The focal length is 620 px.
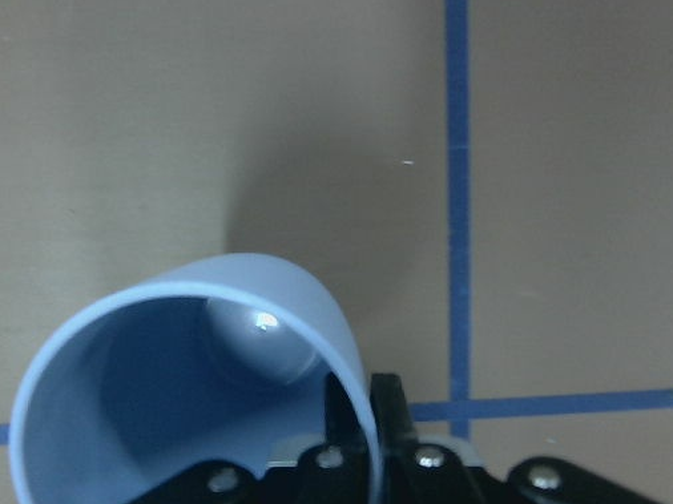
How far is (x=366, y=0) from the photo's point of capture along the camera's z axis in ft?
0.798

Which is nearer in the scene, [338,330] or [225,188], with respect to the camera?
[338,330]

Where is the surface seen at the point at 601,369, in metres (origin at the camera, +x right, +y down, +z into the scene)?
(0.111, 0.049, 0.263)

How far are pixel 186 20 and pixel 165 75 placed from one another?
0.023 meters

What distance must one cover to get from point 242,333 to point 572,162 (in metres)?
0.147

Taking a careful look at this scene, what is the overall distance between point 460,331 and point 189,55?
15.8cm

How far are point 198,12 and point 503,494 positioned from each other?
21.0 centimetres

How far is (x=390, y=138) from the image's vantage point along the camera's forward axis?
251mm

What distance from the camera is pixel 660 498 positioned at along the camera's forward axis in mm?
271

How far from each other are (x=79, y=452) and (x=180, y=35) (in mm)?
166

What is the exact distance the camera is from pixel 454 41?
9.65 inches

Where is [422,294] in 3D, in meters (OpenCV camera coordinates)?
(0.036, 0.018, 0.260)

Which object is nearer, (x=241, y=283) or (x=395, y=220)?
(x=241, y=283)

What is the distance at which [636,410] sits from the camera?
0.266 meters

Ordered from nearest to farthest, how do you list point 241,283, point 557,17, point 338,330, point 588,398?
1. point 241,283
2. point 338,330
3. point 557,17
4. point 588,398

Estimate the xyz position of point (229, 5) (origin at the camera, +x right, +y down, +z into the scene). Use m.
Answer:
(-0.042, -0.097, 0.244)

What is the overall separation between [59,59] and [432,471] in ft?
0.729

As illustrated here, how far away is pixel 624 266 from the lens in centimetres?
25.7

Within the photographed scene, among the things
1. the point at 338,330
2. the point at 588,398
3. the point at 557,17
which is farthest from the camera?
the point at 588,398

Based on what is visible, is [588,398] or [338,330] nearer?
[338,330]

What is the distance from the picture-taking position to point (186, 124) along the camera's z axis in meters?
0.251

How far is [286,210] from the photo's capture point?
25.5 centimetres

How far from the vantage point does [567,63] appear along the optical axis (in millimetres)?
246
